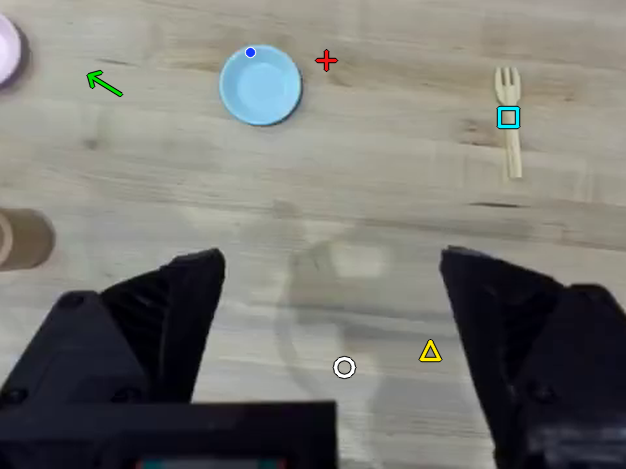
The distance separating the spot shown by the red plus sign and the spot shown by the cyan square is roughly 192 millimeters.
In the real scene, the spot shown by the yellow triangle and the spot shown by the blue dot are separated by 341 millimeters, point to point.
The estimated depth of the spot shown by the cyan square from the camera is 470 millimeters.
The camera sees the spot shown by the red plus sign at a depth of 477 millimeters.
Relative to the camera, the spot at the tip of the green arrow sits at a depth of 477 millimeters.
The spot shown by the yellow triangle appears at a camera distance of 469 millimeters.
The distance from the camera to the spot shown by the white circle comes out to 469 millimeters.
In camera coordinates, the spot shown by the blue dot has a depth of 467 millimeters.
